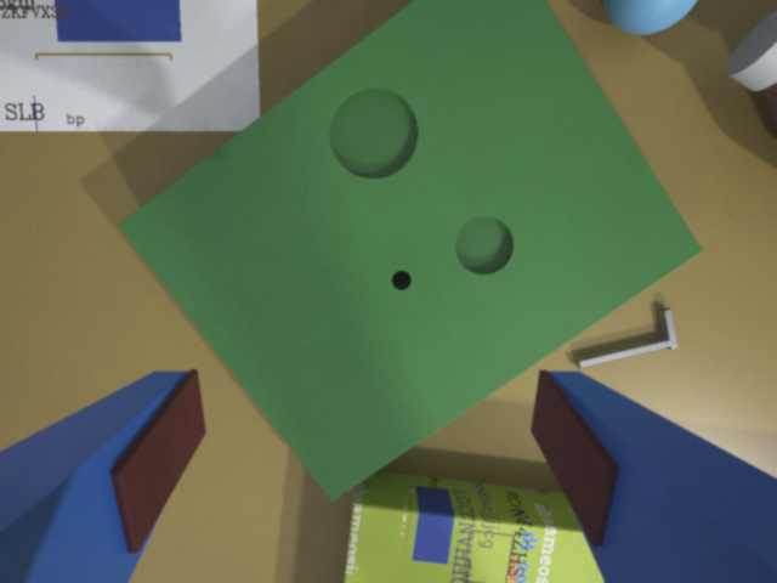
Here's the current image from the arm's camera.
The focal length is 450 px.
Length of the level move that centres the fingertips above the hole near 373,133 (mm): 84
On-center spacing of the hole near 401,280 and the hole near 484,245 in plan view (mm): 40
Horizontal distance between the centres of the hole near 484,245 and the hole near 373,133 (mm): 70
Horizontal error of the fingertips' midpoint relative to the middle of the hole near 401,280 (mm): 22
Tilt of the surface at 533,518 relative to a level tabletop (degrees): 90
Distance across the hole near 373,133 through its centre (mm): 39
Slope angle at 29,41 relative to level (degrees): 0
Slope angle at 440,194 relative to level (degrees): 0
